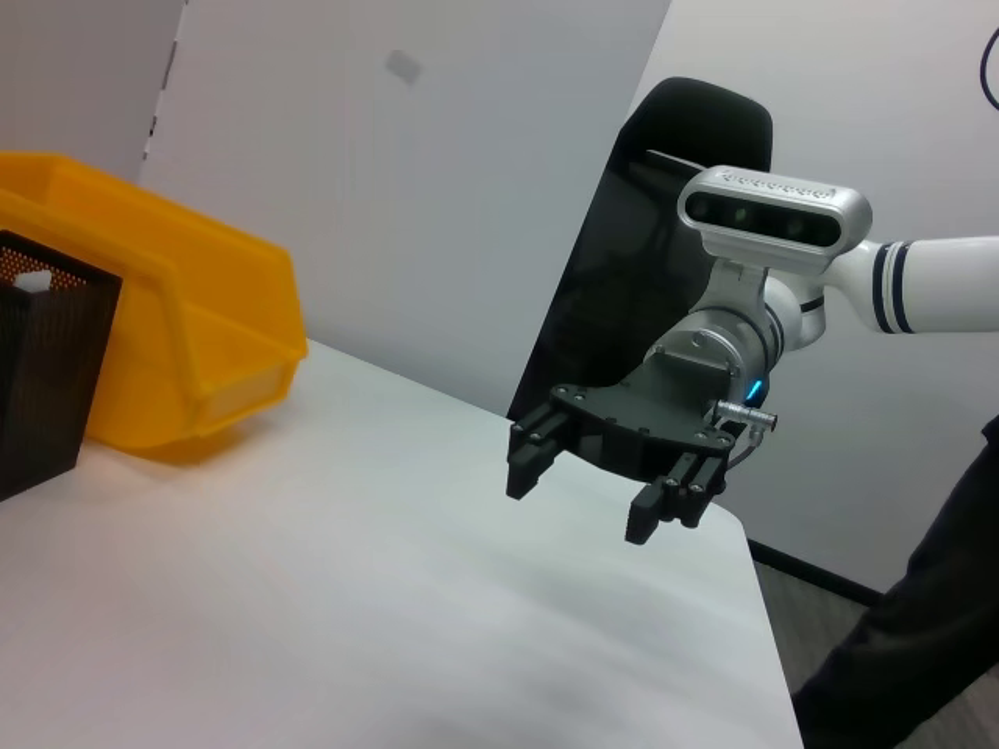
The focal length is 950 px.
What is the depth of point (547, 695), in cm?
47.3
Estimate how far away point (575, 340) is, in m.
2.381
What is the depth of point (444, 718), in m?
0.426
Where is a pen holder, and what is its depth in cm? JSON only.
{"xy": [39, 376], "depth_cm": 44.9}
